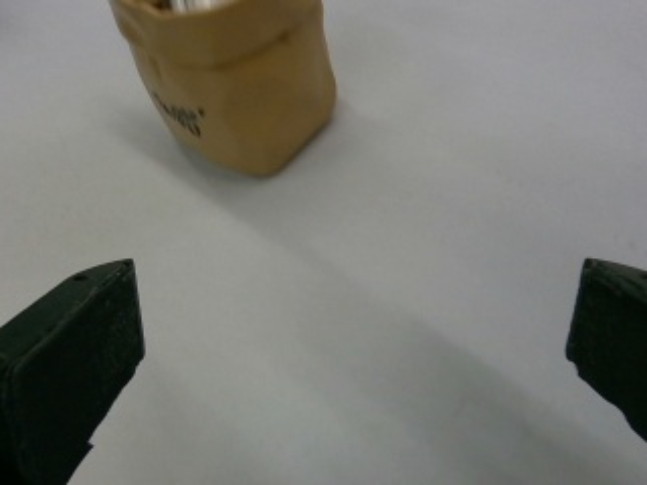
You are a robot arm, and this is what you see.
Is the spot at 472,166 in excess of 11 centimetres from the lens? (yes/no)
Yes
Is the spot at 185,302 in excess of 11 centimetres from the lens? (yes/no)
Yes
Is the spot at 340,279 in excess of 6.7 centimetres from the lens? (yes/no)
Yes
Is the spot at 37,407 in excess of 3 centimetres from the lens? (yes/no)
Yes
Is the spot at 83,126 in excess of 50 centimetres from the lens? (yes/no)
No
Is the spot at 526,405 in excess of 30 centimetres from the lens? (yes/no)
No
